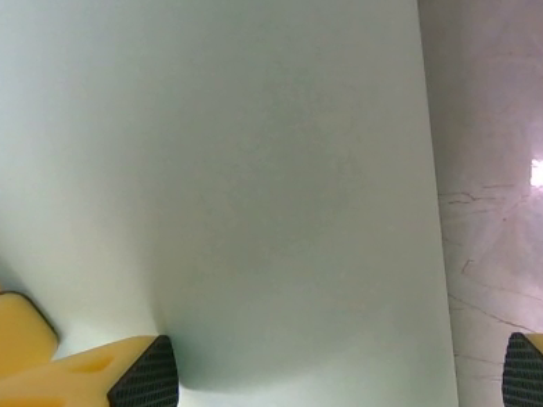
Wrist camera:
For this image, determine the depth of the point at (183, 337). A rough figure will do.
0.11 meters.
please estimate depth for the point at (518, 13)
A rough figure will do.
0.08 meters.
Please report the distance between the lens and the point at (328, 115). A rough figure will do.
0.09 meters.
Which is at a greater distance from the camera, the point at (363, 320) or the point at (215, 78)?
The point at (363, 320).
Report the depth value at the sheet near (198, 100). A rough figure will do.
0.09 meters.
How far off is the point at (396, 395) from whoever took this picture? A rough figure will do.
0.12 meters.
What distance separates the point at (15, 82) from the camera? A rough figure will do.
0.09 meters.
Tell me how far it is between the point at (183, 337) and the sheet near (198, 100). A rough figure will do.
0.05 meters.
